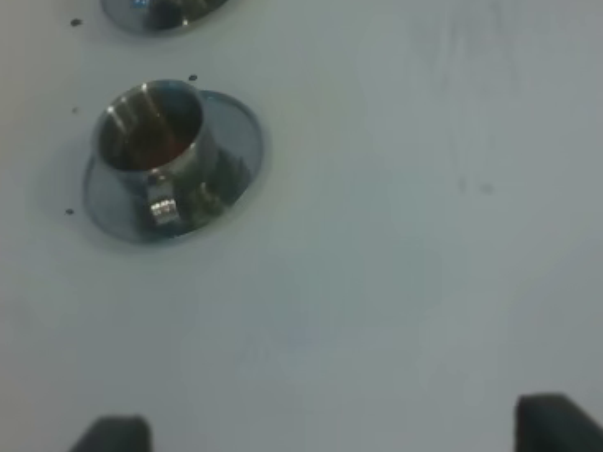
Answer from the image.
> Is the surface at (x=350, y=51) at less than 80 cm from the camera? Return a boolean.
True
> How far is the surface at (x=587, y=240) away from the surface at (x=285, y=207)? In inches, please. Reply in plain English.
The straight-line distance between the surface at (x=587, y=240) and the surface at (x=285, y=207) is 5.5 in.
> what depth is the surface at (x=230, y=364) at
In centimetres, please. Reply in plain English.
The camera is separated from the surface at (x=230, y=364) by 43.2 cm.
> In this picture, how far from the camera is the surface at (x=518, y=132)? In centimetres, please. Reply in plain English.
In this image, the depth of the surface at (x=518, y=132) is roughly 47.0 cm.
